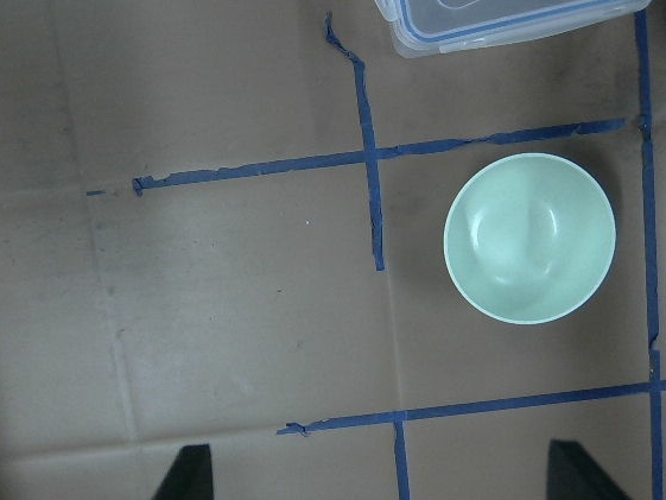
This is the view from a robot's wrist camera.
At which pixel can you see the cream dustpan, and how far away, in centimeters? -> not visible
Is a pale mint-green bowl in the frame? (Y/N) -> Y
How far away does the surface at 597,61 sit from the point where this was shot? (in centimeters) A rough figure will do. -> ~46 centimeters
